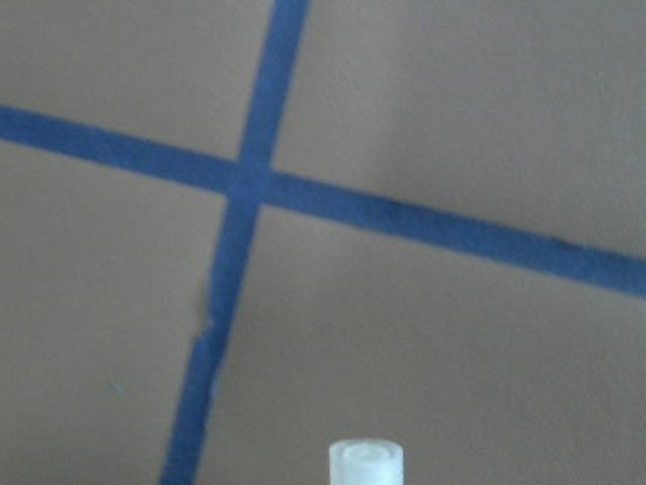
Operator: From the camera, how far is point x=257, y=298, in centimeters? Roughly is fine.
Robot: Roughly 19 centimeters.
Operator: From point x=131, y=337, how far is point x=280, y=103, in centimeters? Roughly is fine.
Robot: Roughly 8 centimeters.
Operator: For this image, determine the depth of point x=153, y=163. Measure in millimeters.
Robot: Roughly 195 millimeters.
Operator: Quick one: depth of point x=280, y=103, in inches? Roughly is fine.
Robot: Roughly 8 inches.
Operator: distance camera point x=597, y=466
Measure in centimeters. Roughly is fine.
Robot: Roughly 19 centimeters.
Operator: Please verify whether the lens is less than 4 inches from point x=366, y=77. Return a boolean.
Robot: False
